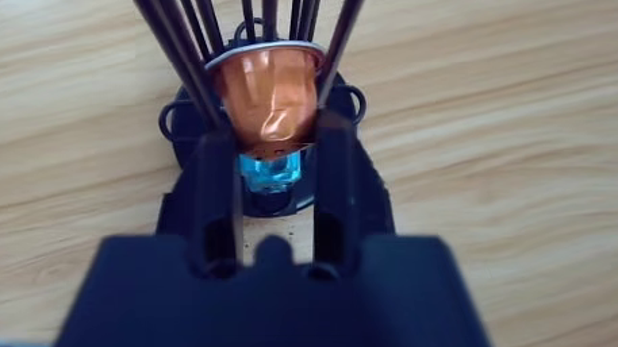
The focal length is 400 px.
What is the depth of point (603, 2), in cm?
26.1
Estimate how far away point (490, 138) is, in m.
0.242
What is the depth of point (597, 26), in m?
0.257
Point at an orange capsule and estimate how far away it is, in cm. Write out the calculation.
Pixel: (268, 93)
Endpoints: (256, 45), (302, 140)
Size in pixels = sqrt((302 - 256)^2 + (140 - 45)^2) = 106 px
True size: about 2.7 cm
Distance from the camera = focal length * true size / size in pixels = 400 * 2.7 / 106 = 10.2 cm
